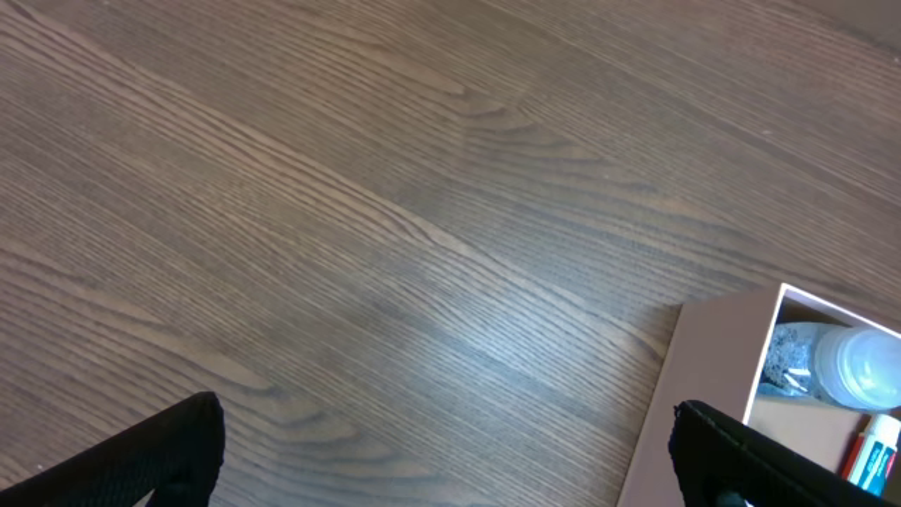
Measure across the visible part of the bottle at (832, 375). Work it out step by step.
Physical size ≈ 4.1 cm
Opposite edges: (828, 402), (841, 327)
Apparent size = √((841 − 828)² + (402 − 327)²) = 76 px
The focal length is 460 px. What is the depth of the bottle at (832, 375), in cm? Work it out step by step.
Depth = focal length × physical size / apparent size = 460 × 4.1 / 76 = 24.8 cm
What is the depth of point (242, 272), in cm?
34.3
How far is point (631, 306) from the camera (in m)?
0.364
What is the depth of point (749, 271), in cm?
38.0
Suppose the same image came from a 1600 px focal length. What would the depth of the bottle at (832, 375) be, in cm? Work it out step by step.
Depth = focal length × physical size / apparent size = 1600 × 4.1 / 76 = 86.3 cm
